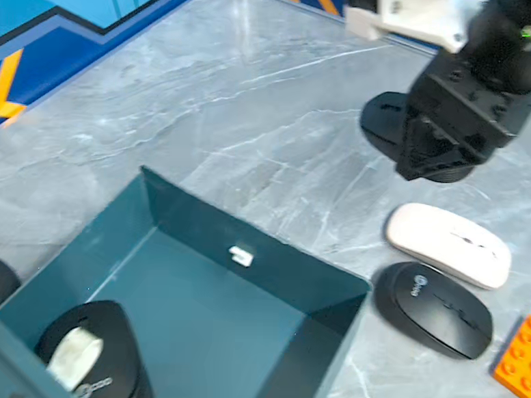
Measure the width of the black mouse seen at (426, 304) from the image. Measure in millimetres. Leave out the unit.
57

